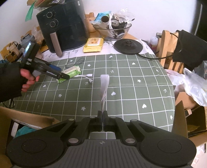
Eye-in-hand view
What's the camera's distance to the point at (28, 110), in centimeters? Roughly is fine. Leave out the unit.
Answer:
31
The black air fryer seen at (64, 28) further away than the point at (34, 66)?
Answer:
yep
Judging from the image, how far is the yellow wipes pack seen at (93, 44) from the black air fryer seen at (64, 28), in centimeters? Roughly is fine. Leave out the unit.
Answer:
17
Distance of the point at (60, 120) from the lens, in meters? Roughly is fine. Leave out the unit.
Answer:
0.28
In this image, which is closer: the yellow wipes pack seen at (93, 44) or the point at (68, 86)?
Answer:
point at (68, 86)
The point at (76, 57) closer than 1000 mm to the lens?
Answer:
yep
